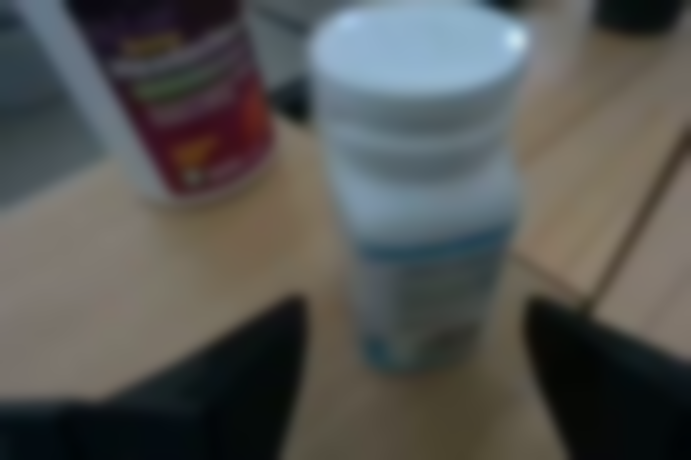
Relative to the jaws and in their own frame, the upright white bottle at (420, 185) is 0.3 cm to the left, 3.8 cm up and 1.8 cm back.
